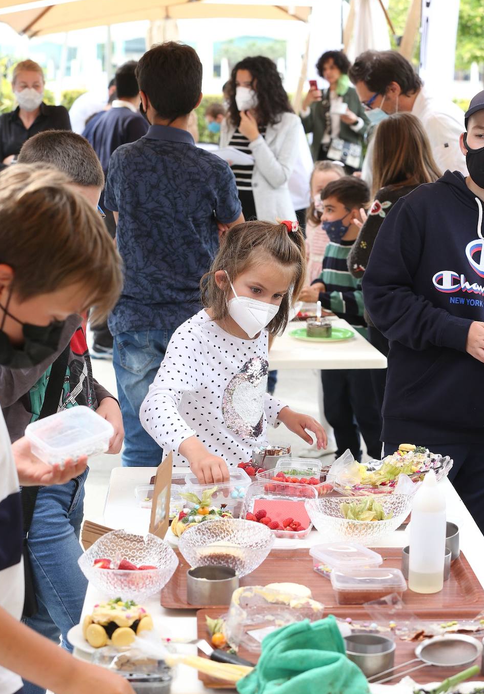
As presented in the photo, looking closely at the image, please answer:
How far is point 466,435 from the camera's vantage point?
2.44m

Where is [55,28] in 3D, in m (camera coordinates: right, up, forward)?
(-1.92, 3.26, 8.42)

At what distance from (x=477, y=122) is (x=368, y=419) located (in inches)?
89.5

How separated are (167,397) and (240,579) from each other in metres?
0.74

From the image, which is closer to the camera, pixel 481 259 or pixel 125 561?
pixel 125 561

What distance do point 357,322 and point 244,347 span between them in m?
2.13

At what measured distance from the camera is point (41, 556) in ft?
6.28

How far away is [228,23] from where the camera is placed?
14.2m

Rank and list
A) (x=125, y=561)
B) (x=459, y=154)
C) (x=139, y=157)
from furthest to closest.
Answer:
(x=459, y=154), (x=139, y=157), (x=125, y=561)

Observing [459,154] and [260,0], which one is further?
[260,0]

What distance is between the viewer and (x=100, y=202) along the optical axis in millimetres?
4049

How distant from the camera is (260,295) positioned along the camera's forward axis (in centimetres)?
246

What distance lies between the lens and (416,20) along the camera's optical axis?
6.51 m

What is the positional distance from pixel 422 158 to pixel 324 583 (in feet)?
8.58

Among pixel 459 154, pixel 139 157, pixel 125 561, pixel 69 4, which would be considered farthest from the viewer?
pixel 69 4

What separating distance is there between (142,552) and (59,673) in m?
0.50

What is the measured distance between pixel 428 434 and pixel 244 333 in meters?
0.63

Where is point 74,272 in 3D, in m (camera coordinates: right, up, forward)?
(-0.24, 0.11, 1.19)

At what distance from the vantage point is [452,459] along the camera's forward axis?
2.42m

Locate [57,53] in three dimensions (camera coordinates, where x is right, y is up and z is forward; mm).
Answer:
(-6626, 10561, 29513)

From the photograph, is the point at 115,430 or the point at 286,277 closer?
the point at 115,430

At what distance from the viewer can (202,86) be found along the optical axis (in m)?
3.37

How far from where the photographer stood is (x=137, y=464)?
3.32 meters
